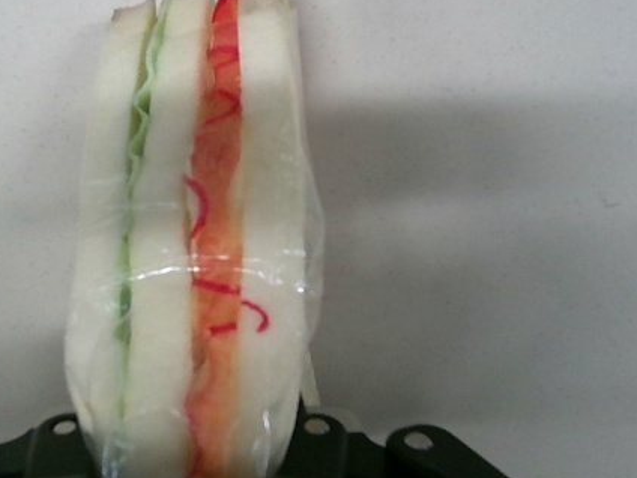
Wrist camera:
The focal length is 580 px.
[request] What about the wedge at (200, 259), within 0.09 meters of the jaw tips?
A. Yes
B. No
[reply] A
